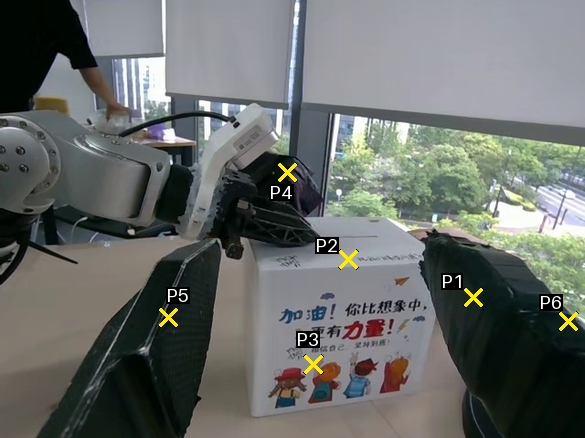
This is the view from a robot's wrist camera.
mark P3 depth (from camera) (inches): 11
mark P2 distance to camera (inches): 11
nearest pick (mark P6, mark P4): mark P6
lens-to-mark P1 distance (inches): 3
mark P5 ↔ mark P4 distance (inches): 37
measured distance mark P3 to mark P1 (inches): 9
